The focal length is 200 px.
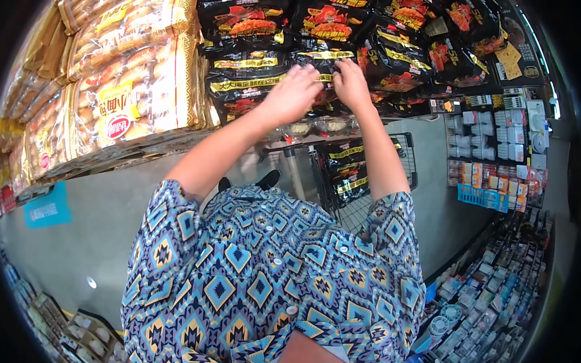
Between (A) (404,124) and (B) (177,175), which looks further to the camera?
(A) (404,124)

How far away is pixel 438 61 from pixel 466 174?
2259mm

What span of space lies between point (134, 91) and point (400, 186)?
1.824 feet

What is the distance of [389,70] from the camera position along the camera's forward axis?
0.38 meters

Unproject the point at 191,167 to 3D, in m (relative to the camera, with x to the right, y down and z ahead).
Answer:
(-0.158, -0.023, 0.281)

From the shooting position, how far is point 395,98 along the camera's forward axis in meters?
0.61

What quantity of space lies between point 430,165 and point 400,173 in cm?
219.8

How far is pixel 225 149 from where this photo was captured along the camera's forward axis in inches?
12.17

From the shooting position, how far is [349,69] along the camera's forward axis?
1.268ft

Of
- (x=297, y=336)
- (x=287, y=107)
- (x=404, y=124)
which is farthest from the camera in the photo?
(x=404, y=124)

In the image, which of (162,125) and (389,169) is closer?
(162,125)

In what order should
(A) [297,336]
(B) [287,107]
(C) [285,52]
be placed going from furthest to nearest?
(C) [285,52] > (B) [287,107] > (A) [297,336]

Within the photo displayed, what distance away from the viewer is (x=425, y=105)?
66.7 cm

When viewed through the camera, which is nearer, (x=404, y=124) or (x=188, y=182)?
(x=188, y=182)

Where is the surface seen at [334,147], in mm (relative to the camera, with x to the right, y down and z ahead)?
(192, -146, 826)

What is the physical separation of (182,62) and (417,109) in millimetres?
882

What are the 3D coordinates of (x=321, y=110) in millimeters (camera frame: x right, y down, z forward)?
(101, -228, 586)

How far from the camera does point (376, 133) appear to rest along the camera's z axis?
386mm

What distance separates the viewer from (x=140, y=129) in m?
0.26

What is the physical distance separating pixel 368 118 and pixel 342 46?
0.28m

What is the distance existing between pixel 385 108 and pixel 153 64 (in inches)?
30.36

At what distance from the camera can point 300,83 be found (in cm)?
37.0

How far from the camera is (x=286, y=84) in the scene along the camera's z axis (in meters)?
0.37
